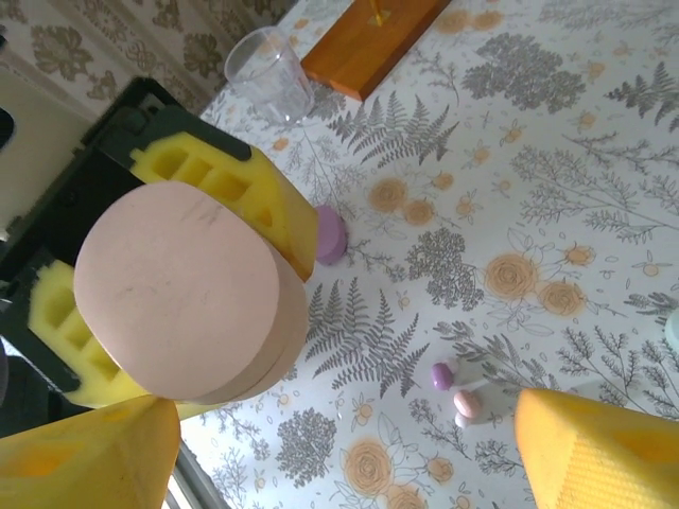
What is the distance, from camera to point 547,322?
12.59 inches

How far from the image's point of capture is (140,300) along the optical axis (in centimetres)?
9.2

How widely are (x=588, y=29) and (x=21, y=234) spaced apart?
497mm

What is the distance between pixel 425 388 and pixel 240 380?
0.912ft

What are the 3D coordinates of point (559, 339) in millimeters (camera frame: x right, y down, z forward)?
(165, 65, 312)

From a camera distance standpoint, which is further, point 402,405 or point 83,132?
point 402,405

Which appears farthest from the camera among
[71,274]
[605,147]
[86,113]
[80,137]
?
[86,113]

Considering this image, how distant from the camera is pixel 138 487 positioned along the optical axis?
0.253 ft

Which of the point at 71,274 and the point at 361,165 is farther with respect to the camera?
the point at 361,165

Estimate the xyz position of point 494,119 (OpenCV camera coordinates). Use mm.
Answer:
(152, -135, 412)

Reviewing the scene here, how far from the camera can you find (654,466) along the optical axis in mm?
61

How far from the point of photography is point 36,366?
11.1 cm

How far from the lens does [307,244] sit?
4.65 inches

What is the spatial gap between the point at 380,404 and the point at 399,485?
6.1 cm

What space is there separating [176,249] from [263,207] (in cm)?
2.7

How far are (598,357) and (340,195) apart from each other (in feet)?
0.924

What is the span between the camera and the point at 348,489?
0.330m

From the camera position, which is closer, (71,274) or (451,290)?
(71,274)

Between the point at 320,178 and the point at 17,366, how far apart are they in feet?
1.154

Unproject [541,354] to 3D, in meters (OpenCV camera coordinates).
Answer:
(0.151, 0.077, 0.313)

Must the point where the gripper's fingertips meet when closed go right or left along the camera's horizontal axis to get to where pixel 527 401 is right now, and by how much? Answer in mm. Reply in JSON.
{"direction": "right", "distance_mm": 39}

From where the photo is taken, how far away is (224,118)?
1.953 ft

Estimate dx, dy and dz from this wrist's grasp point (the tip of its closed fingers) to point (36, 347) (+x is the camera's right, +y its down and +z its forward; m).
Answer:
(-0.085, -0.010, 0.019)

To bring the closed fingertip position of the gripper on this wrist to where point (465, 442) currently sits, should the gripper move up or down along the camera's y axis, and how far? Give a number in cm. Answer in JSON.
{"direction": "down", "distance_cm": 10.7}

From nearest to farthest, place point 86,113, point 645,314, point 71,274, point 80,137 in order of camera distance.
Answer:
point 71,274, point 80,137, point 645,314, point 86,113

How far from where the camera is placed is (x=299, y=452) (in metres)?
0.358

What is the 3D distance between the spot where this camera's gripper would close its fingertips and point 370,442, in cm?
27.3
